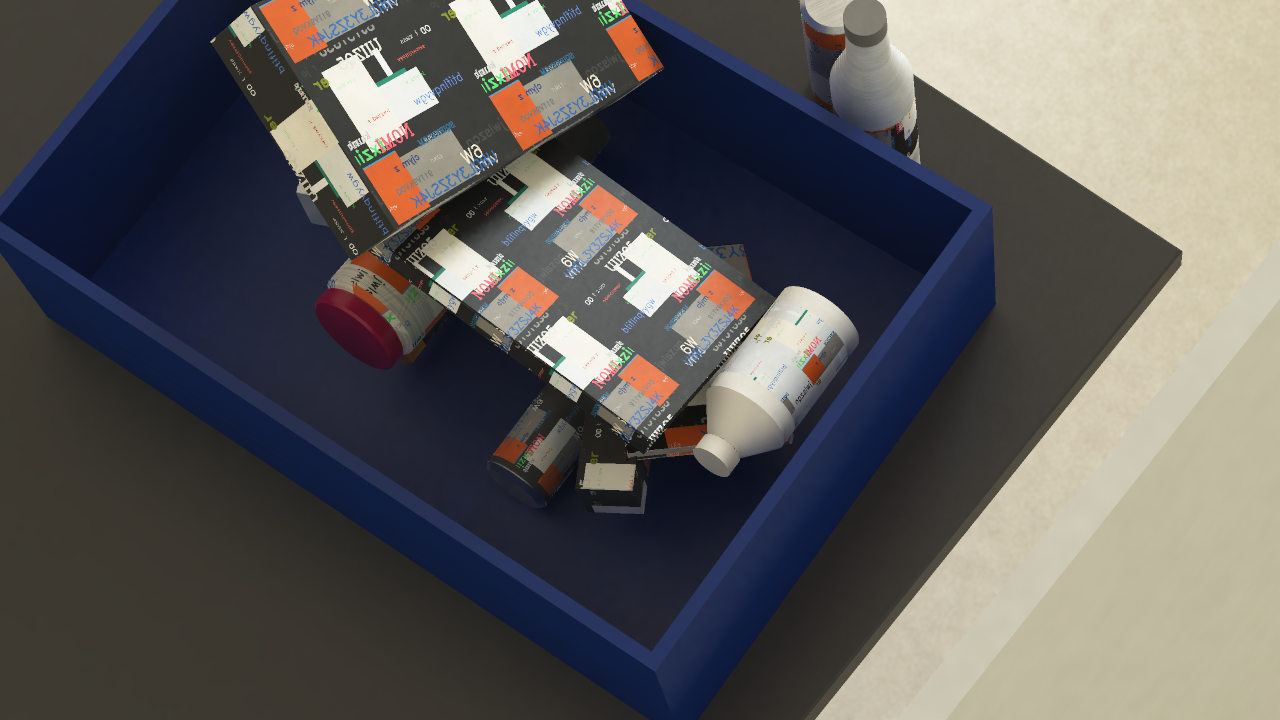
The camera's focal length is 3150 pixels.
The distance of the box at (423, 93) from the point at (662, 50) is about 0.2 m.
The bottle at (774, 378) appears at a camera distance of 2.2 m.
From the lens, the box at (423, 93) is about 2.1 m away.
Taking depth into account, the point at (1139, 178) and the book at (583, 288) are 1.2 m apart.
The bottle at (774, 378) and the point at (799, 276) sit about 0.2 m from each other.
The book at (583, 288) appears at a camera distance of 2.2 m.
